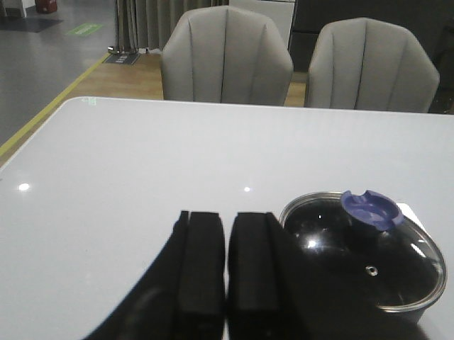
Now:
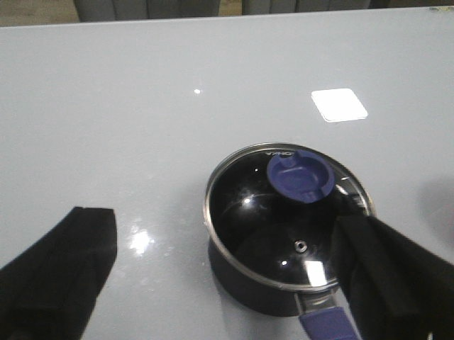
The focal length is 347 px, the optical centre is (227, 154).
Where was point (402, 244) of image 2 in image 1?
on the gripper
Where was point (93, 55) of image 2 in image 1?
[183, 124]
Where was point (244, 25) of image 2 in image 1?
[310, 116]
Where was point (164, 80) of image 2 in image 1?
[239, 148]
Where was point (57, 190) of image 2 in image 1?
[143, 217]
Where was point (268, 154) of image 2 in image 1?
[337, 201]
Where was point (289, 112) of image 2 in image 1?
[352, 185]
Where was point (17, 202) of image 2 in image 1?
[110, 222]
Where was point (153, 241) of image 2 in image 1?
hidden
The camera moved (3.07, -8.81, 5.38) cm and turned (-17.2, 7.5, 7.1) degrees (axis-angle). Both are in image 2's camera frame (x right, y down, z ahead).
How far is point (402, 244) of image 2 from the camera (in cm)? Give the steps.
In image 1: it moves with the camera, so can't triangulate
Depth by eye ≈ 8.7 cm
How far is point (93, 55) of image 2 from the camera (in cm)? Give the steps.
In image 1: (183, 124)
Lens distortion: small
With the camera's turn undone = (183, 124) rotated by (17.2, -7.5, -7.1) degrees = (120, 20)
Disparity in y = 20 - 55 = -35 px
Pixels from centre = 20 - 154 = -134 px
Depth = (focal length * move down - pixels from centre * move ahead) / disparity = (347 * (-8.81) - (-134) * 5.38) / (-35) = (-3057.07 - (-720.92)) / (-35) = -2336.15 / (-35) = 66.7 cm
